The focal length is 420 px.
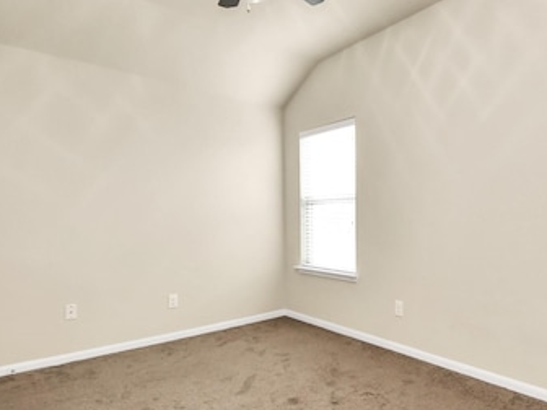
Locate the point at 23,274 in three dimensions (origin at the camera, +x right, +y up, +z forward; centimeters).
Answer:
(-183, -53, 351)

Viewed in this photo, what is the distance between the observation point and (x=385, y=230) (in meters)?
3.46

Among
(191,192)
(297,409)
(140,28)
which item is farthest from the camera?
(191,192)

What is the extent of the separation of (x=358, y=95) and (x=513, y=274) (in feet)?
6.77

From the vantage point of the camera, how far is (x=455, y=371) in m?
2.82

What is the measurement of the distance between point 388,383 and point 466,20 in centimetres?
259

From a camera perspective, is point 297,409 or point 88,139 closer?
point 297,409

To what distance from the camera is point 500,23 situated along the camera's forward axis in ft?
8.44

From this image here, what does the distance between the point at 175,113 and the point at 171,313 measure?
1.87 metres

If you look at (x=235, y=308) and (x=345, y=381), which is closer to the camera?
(x=345, y=381)

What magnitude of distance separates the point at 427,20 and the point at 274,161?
7.25 feet

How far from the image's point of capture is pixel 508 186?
252 centimetres

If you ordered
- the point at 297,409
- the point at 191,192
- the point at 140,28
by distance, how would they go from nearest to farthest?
the point at 297,409, the point at 140,28, the point at 191,192

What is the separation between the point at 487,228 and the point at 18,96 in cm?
356

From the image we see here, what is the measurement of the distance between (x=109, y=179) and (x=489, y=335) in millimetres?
3255

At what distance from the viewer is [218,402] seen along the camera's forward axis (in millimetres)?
2666

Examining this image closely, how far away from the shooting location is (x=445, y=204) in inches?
116

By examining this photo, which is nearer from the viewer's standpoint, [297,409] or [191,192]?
[297,409]

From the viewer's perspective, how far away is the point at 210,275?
14.1ft

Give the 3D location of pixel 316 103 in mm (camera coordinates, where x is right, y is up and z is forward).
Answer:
(474, 1027, 4266)

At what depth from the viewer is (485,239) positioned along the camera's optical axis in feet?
8.69

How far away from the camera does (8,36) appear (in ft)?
11.3

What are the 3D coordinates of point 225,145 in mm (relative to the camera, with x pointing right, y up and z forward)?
(-442, 599, 4442)
